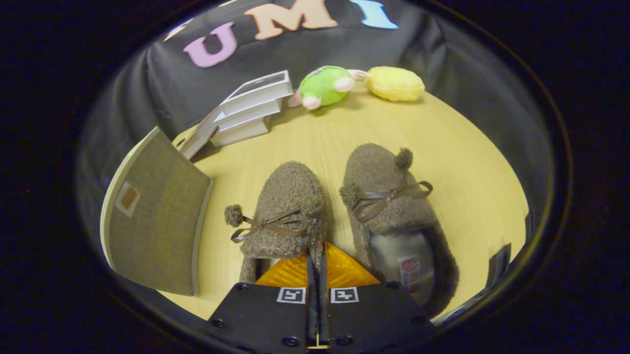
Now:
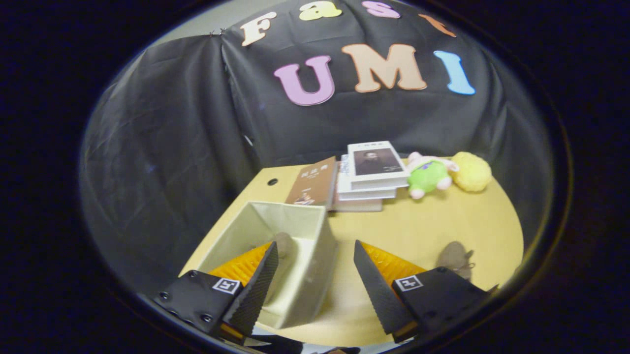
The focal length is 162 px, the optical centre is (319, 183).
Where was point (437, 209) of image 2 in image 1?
[348, 118]
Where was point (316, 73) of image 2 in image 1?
[219, 37]
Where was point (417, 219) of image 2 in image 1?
[315, 131]
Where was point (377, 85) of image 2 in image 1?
[279, 30]
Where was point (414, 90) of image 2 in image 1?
[322, 28]
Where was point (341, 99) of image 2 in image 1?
[244, 50]
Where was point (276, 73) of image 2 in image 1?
[185, 48]
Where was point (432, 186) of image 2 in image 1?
[331, 91]
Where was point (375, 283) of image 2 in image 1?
on the gripper
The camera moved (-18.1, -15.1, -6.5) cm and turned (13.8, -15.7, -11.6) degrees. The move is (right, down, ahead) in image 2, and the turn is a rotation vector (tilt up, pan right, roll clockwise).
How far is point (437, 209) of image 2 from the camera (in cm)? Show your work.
Same point in image 1: (348, 118)
Lens distortion: too large to triangulate
Estimated depth: about 38.5 cm
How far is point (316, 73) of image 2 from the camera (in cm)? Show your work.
Same point in image 1: (219, 37)
Lens distortion: too large to triangulate
Estimated depth: about 61.8 cm
